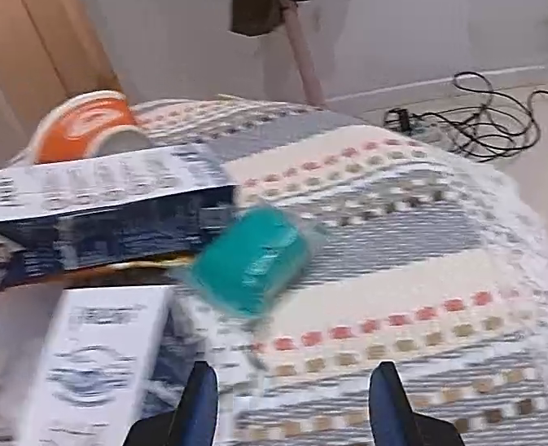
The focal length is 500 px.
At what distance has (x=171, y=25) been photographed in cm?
165.1

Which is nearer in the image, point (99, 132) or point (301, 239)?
point (301, 239)

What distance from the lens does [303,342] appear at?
21.4cm

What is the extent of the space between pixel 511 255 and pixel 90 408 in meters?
0.190

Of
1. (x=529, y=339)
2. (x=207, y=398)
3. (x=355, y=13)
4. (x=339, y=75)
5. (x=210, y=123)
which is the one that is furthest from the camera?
(x=339, y=75)

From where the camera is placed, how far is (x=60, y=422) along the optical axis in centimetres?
15.9

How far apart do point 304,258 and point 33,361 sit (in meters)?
0.159

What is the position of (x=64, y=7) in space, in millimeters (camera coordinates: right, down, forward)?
(-1380, -1429, 2890)

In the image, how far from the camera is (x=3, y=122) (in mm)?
2202

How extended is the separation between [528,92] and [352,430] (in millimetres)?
1773

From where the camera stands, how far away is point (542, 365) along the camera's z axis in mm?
170

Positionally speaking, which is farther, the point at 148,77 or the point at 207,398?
the point at 148,77

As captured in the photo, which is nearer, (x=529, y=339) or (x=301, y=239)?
(x=529, y=339)

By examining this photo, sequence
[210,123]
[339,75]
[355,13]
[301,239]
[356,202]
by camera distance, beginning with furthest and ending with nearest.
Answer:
[339,75] → [355,13] → [210,123] → [356,202] → [301,239]

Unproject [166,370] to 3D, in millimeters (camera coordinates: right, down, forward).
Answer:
(-40, 54, 178)

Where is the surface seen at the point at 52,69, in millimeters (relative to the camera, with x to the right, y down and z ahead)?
(-1515, -1063, 3092)

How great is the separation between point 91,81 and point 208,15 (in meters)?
1.927

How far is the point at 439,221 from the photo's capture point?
24.1 cm

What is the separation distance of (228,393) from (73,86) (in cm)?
347.1

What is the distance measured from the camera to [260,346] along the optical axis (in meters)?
0.218

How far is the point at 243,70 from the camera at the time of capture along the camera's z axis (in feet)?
5.735

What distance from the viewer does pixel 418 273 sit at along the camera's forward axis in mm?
223

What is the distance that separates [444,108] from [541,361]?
1611 millimetres
